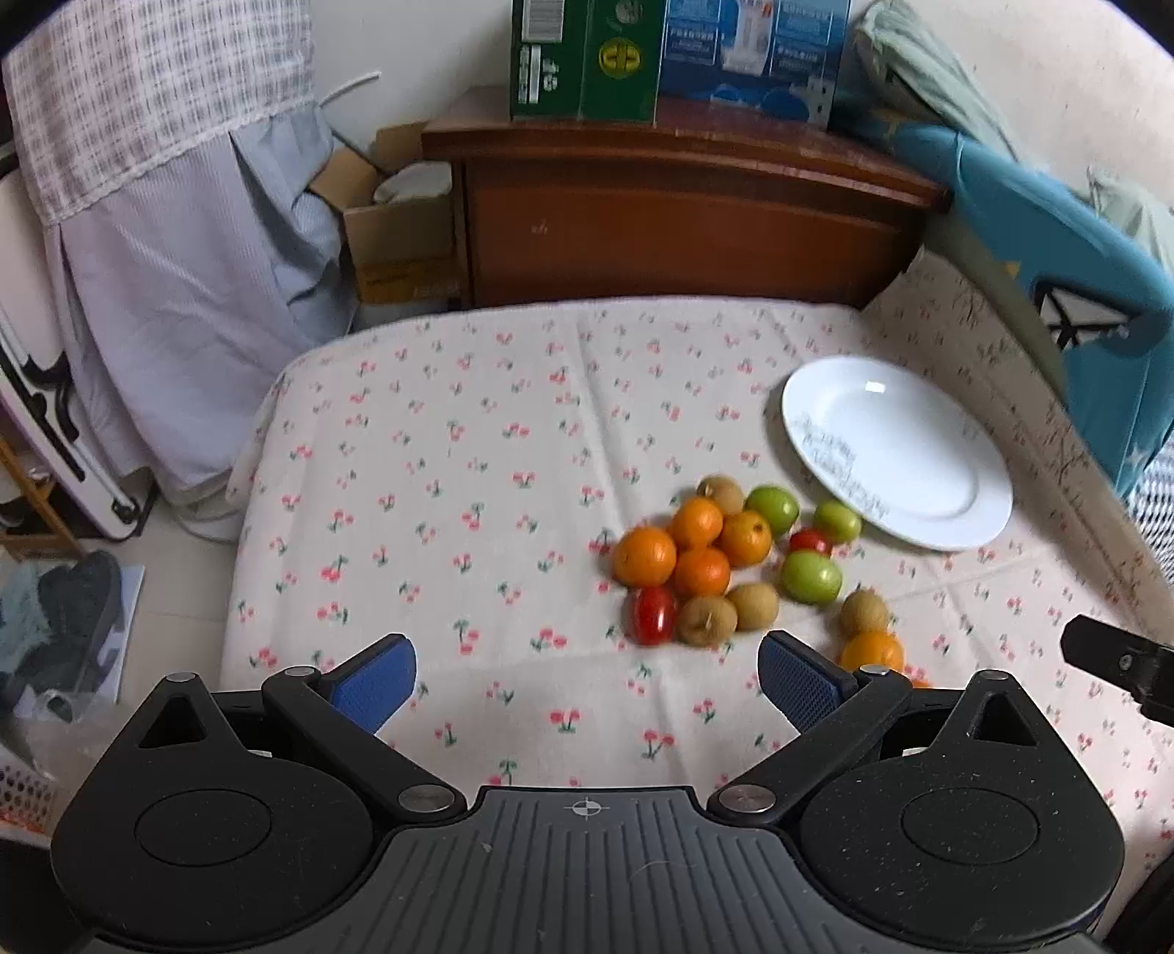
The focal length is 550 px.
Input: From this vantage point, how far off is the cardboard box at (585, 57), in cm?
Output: 31 centimetres
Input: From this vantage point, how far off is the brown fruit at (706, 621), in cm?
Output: 26 centimetres
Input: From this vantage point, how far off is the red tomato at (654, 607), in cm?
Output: 27 centimetres
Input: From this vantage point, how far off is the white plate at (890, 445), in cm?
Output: 38 centimetres
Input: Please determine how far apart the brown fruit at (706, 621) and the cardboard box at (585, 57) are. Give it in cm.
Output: 41 centimetres
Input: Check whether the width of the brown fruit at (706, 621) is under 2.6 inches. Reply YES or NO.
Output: YES
